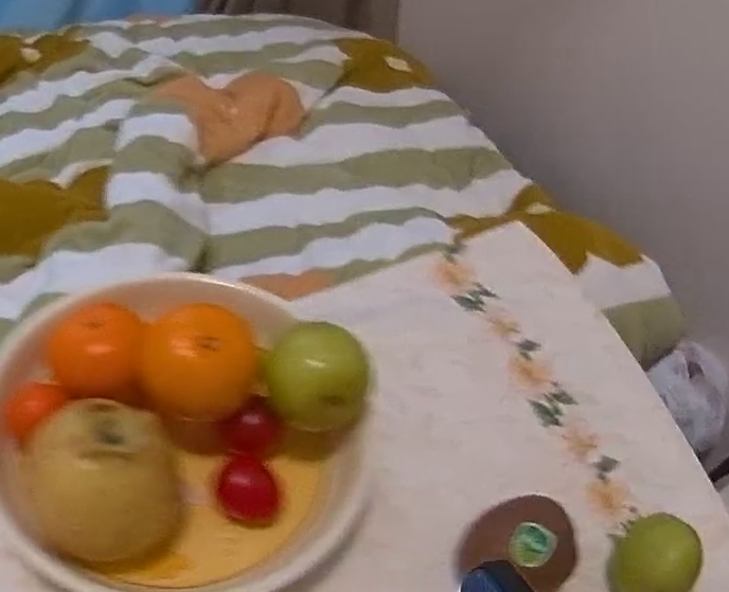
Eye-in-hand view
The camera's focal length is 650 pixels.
Question: Tell me how far into the scene pixel (10, 11) sits, measured from the camera. Answer in cm.
Answer: around 121.6 centimetres

Question: Where along the depth axis is pixel (169, 141), counting from the camera? Answer in cm.
Answer: around 77.2 centimetres

Question: Figure out whether pixel (61, 10) or pixel (434, 184) is nearer the camera.
Answer: pixel (434, 184)

Question: I need to know which of pixel (342, 104) and pixel (158, 133) is farther from the camera.
Answer: pixel (342, 104)

Question: Pixel (285, 81) is how far from the camera? Answer in cm.
Answer: around 97.1 centimetres

